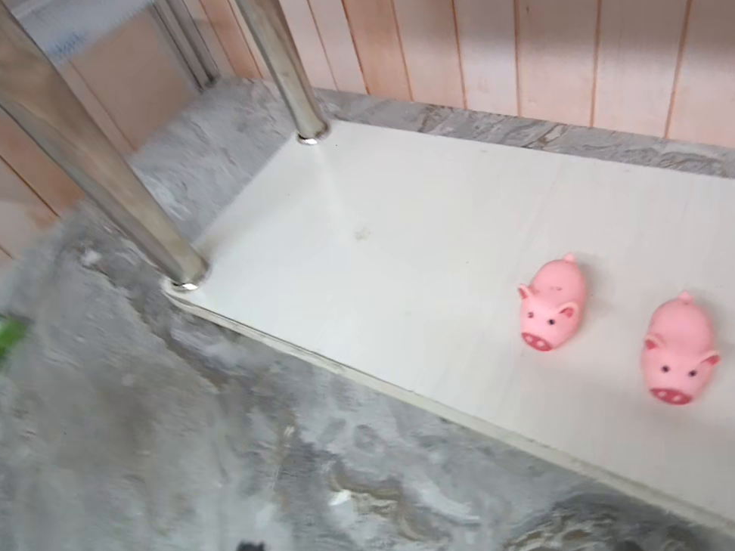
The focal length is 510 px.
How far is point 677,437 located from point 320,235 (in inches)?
10.40

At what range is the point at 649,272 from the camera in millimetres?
274

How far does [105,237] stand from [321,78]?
321 mm

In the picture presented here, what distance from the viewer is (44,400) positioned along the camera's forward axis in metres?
0.468

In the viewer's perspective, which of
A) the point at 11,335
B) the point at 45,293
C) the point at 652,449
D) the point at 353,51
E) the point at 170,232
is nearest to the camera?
the point at 652,449

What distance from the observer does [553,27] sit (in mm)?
454

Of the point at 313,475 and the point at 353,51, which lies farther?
the point at 353,51

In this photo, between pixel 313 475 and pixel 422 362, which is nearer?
pixel 422 362

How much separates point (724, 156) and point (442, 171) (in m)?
0.245

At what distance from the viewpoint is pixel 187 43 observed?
0.739 metres

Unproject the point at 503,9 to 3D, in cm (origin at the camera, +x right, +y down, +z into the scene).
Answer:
(13.2, -23.8, 47.5)

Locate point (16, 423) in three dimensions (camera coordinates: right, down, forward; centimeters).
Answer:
(-28.1, 11.4, 46.2)

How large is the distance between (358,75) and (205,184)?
8.91 inches

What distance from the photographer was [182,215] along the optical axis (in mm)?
582

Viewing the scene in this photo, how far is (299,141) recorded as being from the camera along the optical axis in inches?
18.52

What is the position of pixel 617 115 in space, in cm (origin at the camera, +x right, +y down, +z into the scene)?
(24.3, -14.6, 46.3)

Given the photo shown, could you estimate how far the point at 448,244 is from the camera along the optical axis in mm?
340

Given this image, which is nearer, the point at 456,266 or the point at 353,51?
the point at 456,266

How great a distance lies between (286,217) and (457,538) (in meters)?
0.251

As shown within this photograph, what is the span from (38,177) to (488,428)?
676 millimetres

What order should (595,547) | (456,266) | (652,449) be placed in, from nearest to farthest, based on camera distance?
(652,449)
(595,547)
(456,266)

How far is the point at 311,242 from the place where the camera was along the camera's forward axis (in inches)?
15.17

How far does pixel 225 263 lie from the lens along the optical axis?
400mm
